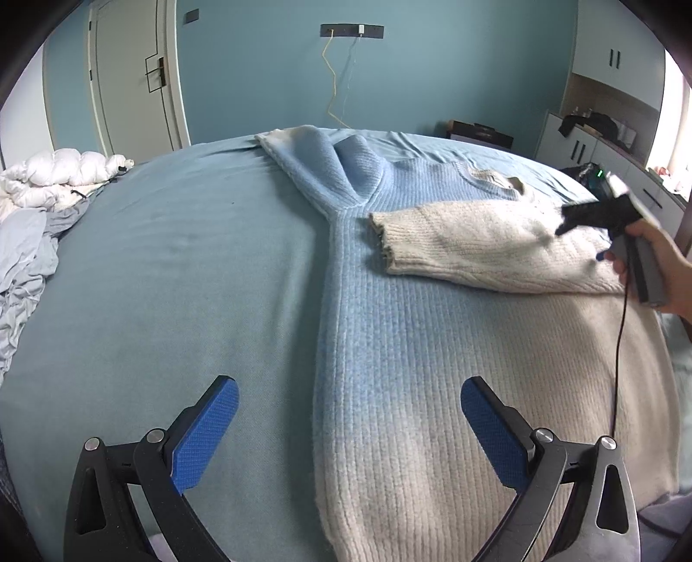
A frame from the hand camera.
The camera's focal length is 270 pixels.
Report the depth value at the blue bedsheet located at (174, 281). ~27.5 cm.
From the camera's point of view, which is nearer: the blue sleeve located at (320, 169) or the spot at (485, 435)? The spot at (485, 435).
the spot at (409, 151) further from lens than the spot at (158, 122) No.
How far is the spot at (321, 117) from where the picture was taken? ~127.1 cm.
Is the distance from the camera to the spot at (396, 209) smaller than the distance from the camera to the spot at (489, 110)? Yes.
Distance from the blue sleeve located at (320, 169) to the blue bedsheet located at (174, 281)? ~29.6 cm.
